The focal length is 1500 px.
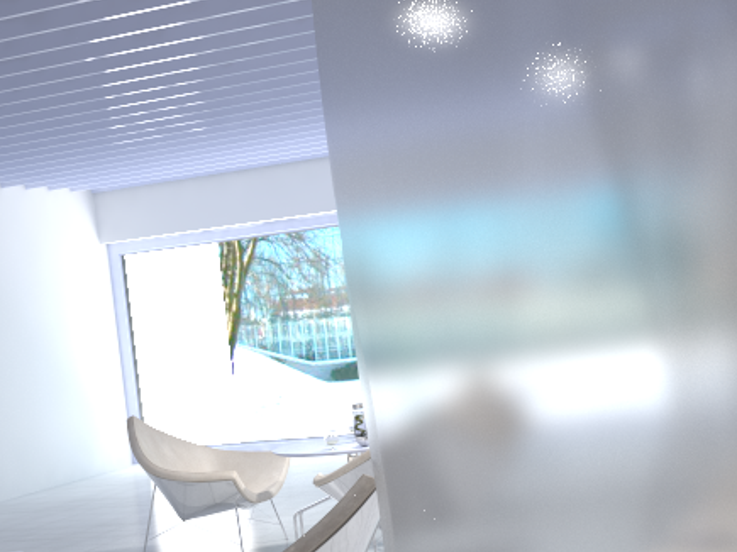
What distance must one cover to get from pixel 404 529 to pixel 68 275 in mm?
10742

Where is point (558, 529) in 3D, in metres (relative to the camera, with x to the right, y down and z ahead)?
(0.29, 0.39, 2.28)

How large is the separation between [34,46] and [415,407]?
4645 mm

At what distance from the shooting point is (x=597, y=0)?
2272 mm

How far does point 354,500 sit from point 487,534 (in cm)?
155

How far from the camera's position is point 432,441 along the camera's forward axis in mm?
2368

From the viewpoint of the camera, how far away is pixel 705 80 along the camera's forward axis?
2.20 m

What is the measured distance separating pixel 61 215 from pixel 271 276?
8.47 ft

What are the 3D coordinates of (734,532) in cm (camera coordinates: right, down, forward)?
(53, 37, 219)

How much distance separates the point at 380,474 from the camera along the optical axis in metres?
2.37

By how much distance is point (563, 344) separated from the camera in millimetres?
2280

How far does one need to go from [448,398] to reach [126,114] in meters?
6.74

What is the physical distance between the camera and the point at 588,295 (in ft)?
7.43

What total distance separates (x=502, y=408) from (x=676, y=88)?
1.77 feet

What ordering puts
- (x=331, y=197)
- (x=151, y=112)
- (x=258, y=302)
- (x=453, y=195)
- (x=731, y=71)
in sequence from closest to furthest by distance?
1. (x=731, y=71)
2. (x=453, y=195)
3. (x=151, y=112)
4. (x=331, y=197)
5. (x=258, y=302)

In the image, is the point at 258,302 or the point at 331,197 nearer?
the point at 331,197

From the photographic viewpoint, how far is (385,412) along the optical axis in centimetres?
238

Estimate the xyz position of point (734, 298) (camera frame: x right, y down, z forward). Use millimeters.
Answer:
(524, 34, 2186)

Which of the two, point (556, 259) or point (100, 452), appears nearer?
point (556, 259)

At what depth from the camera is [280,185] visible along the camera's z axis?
12706 millimetres

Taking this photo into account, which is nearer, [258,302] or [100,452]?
[100,452]

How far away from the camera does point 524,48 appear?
2309 millimetres

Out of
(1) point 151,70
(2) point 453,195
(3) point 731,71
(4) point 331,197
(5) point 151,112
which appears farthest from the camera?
(4) point 331,197
